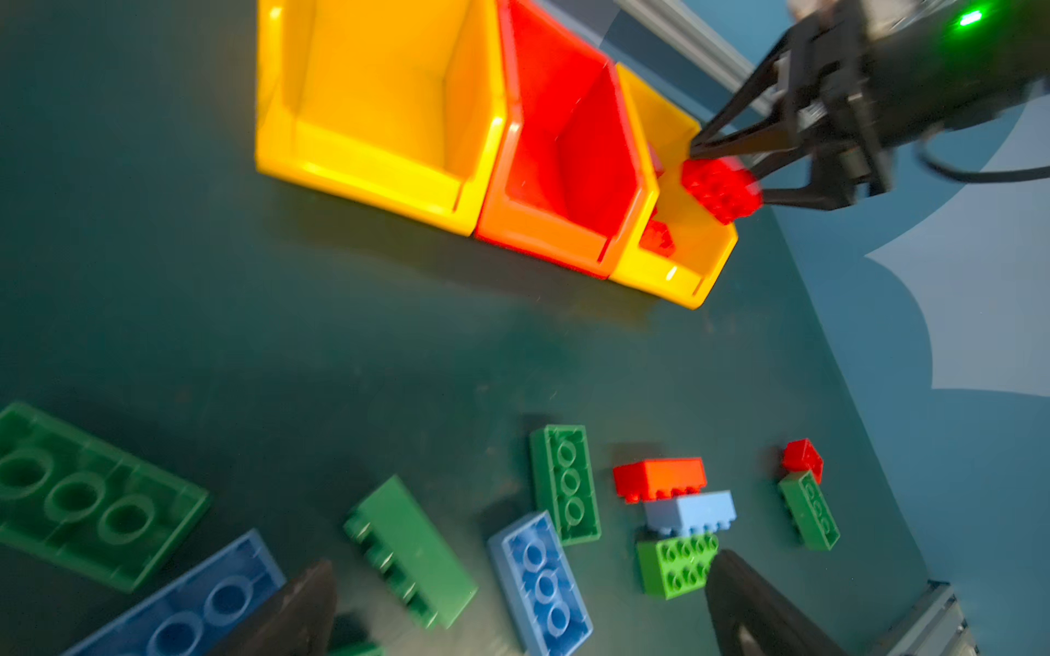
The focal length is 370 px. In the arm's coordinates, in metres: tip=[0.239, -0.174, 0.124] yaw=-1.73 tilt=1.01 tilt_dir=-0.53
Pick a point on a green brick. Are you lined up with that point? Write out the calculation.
Green brick: at (388, 525)
Going straight down, the gripper lands at: (416, 561)
Gap right in the image ≈ -0.013 m
Gap up in the image ≈ 0.013 m
Image right, in the arm's axes = (cos(yaw), sin(yaw)) = (cos(-1.73), sin(-1.73)) = (-0.159, -0.987)
Image up, in the arm's axes = (-sin(yaw), cos(yaw)) = (0.987, -0.159)
Move = gap right · image right + gap up · image up = -0.013 · (-0.159, -0.987) + 0.013 · (0.987, -0.159) = (0.015, 0.011) m
New position = tip + move = (0.239, -0.174) + (0.015, 0.011) = (0.254, -0.163) m
Distance to move = √(0.015² + 0.011²) = 0.019 m
Lined up (within 0.02 m)? 0.019 < 0.02, so yes
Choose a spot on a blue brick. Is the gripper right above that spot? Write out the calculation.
Blue brick: at (537, 581)
Going straight down, the gripper lands at: (416, 561)
Gap right in the image ≈ 0.068 m
Gap up in the image ≈ -0.010 m
Image right, in the arm's axes = (cos(yaw), sin(yaw)) = (cos(-1.73), sin(-1.73)) = (-0.159, -0.987)
Image up, in the arm's axes = (-sin(yaw), cos(yaw)) = (0.987, -0.159)
Move = gap right · image right + gap up · image up = 0.068 · (-0.159, -0.987) + (-0.010) · (0.987, -0.159) = (-0.021, -0.066) m
New position = tip + move = (0.239, -0.174) + (-0.021, -0.066) = (0.218, -0.240) m
Distance to move = √((-0.021)² + (-0.066)²) = 0.069 m
Lined up (within 0.02 m)? 0.069 ≥ 0.02, so no
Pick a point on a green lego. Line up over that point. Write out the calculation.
Green lego: at (563, 479)
Going straight down, the gripper lands at: (416, 561)
Gap right in the image ≈ 0.094 m
Gap up in the image ≈ 0.040 m
Image right, in the arm's axes = (cos(yaw), sin(yaw)) = (cos(-1.73), sin(-1.73)) = (-0.159, -0.987)
Image up, in the arm's axes = (-sin(yaw), cos(yaw)) = (0.987, -0.159)
Move = gap right · image right + gap up · image up = 0.094 · (-0.159, -0.987) + 0.040 · (0.987, -0.159) = (0.025, -0.099) m
New position = tip + move = (0.239, -0.174) + (0.025, -0.099) = (0.264, -0.273) m
Distance to move = √(0.025² + (-0.099)²) = 0.102 m
Already lined up (within 0.02 m)? 0.102 ≥ 0.02, so no
